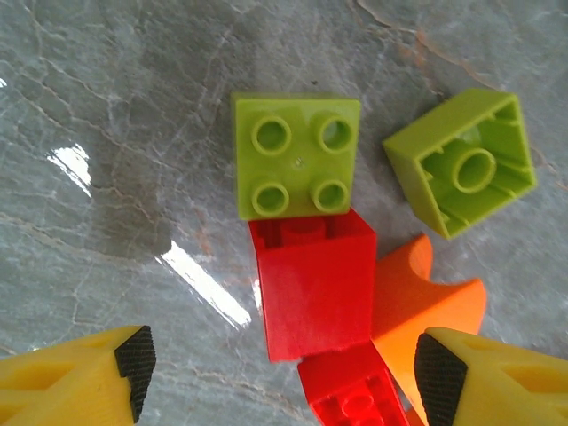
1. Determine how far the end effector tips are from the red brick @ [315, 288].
17 mm
